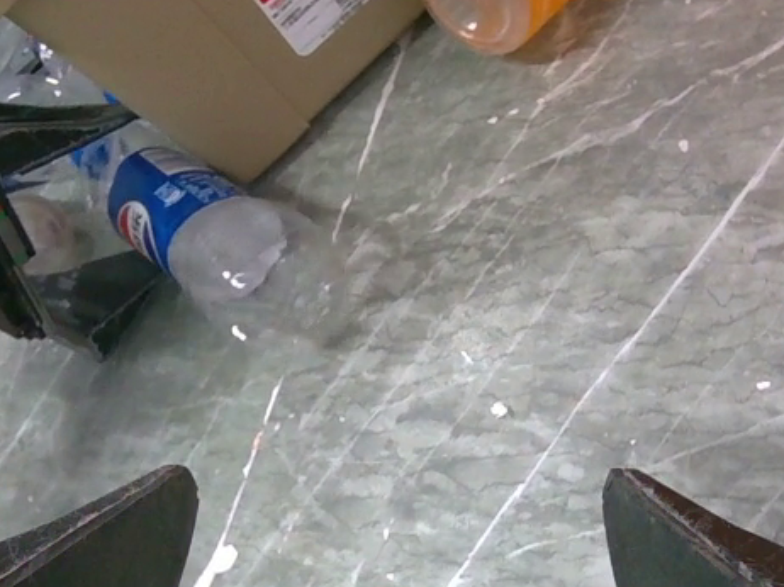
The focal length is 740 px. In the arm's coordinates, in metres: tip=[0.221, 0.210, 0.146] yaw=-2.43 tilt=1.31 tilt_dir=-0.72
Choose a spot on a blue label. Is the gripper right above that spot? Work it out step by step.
Blue label: pixel (167, 187)
Spot straight below the gripper: (596, 577)
Error right in the picture ≈ -0.170 m
Error up in the picture ≈ 0.186 m
Picture right, in the arm's axes = (cos(yaw), sin(yaw)) = (cos(-2.43), sin(-2.43)) = (-0.757, -0.653)
Picture up, in the arm's axes = (-sin(yaw), cos(yaw)) = (0.653, -0.757)
Move = error right × picture right + error up × picture up = -0.170 × (-0.757, -0.653) + 0.186 × (0.653, -0.757) = (0.250, -0.030) m
Goal = tip + move = (0.221, 0.210) + (0.250, -0.030) = (0.471, 0.180) m
Length of the move = √(0.250² + (-0.030)²) = 0.252 m
Lined up (within 0.02 m)? 0.252 ≥ 0.02, so no
